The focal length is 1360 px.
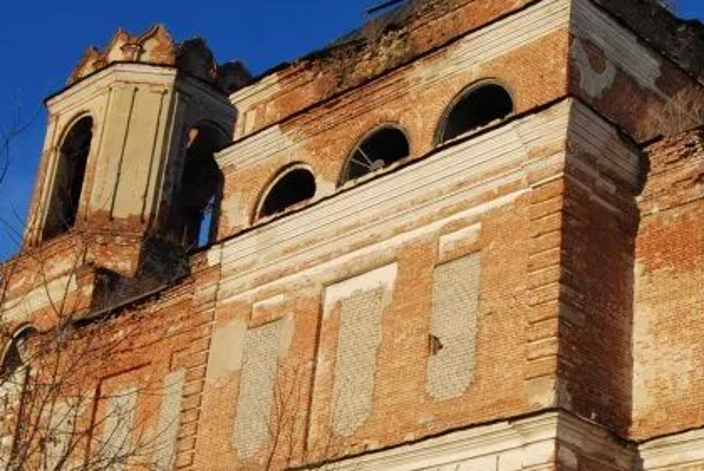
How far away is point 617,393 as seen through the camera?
1523 centimetres

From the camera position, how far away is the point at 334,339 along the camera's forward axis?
58.0 feet

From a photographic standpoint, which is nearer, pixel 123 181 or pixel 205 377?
pixel 205 377

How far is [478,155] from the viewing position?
16.6 m

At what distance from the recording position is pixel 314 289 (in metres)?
18.3

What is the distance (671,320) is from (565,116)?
267 centimetres

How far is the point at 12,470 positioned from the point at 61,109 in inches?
797

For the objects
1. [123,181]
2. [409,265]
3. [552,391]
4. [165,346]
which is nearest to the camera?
[552,391]

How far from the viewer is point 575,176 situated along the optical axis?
15710mm

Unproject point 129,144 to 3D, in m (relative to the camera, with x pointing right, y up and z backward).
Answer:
(-4.12, 1.68, -26.16)

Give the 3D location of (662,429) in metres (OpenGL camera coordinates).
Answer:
(3.44, -2.15, -14.82)

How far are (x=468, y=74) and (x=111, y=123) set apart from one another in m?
10.6

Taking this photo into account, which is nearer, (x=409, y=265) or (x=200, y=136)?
(x=409, y=265)

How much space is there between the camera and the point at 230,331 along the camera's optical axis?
63.3 ft

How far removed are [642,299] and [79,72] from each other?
15320 millimetres

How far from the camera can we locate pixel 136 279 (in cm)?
2452

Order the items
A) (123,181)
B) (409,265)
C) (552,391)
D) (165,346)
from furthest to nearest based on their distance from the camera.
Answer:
1. (123,181)
2. (165,346)
3. (409,265)
4. (552,391)

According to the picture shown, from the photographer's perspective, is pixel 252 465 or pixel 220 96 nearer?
pixel 252 465

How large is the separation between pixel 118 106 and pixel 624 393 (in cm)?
1421

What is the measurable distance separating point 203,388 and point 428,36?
5.78m

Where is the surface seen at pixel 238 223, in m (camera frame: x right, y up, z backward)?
(-1.64, 0.17, -20.27)

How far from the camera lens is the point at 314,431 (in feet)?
56.6

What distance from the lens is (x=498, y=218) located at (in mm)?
16122
